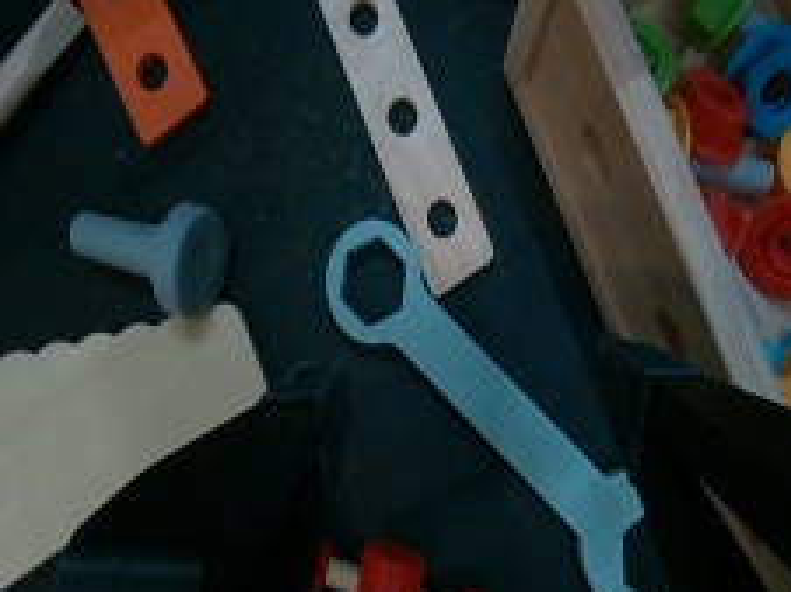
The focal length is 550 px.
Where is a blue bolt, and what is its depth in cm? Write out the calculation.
Location: (148, 253)
Edges: (82, 259), (225, 259)
Span in pixels = 225 - 82 = 143 px
True span ≈ 5.4 cm
Distance = focal length * true span / span in pixels = 550 * 5.4 / 143 = 20.8 cm
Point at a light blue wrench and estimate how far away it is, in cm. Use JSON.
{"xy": [488, 404], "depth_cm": 21.1}
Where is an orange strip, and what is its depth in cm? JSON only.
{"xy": [124, 5], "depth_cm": 22.2}
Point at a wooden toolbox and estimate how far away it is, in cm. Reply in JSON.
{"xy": [593, 103], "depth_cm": 17.0}
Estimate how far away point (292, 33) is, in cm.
22.5
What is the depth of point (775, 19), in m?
0.215
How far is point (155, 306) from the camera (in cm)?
21.6
